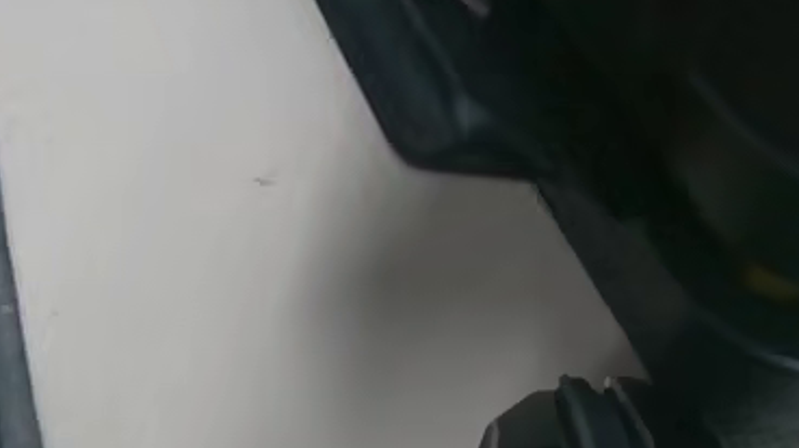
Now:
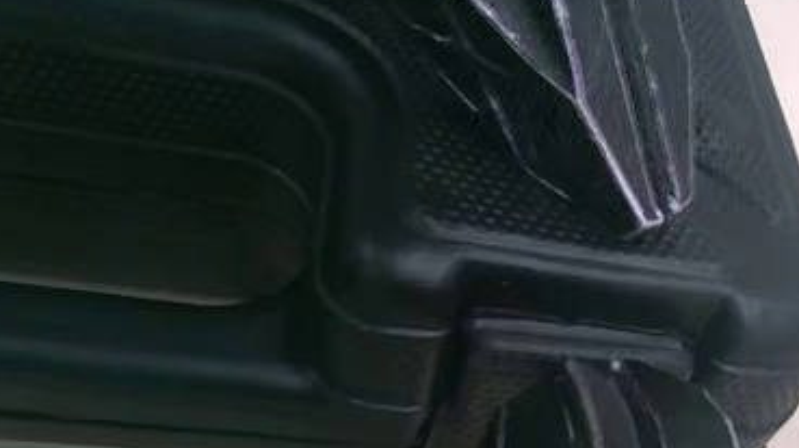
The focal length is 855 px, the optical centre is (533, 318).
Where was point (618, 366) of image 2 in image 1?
on the gripper
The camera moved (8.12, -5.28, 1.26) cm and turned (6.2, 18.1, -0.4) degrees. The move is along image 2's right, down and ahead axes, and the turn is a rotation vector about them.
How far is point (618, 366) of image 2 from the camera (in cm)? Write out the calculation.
Match in image 1: it moves with the camera, so can't triangulate
Depth ~ 8.3 cm
